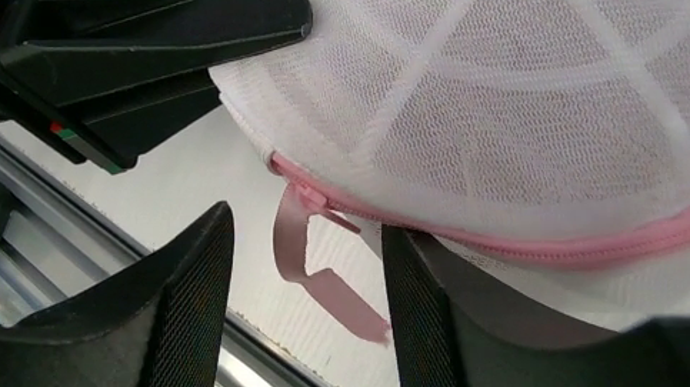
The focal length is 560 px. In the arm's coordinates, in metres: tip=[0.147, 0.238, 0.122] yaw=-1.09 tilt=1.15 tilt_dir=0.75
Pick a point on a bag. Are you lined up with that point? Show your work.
Bag: pixel (526, 53)
Where the gripper would land if lowered straight down: (304, 219)
Offset right in the picture ≈ 0.058 m
Offset up in the picture ≈ 0.037 m
Picture right, in the arm's axes = (cos(yaw), sin(yaw)) = (cos(-1.09), sin(-1.09)) = (0.462, -0.887)
Picture up, in the arm's axes = (-sin(yaw), cos(yaw)) = (0.887, 0.462)
Move = offset right × picture right + offset up × picture up = 0.058 × (0.462, -0.887) + 0.037 × (0.887, 0.462) = (0.060, -0.034) m
Goal = tip + move = (0.147, 0.238) + (0.060, -0.034) = (0.207, 0.204) m
Distance to move = √(0.060² + (-0.034)²) = 0.069 m
Lined up (within 0.02 m)? 0.069 ≥ 0.02, so no
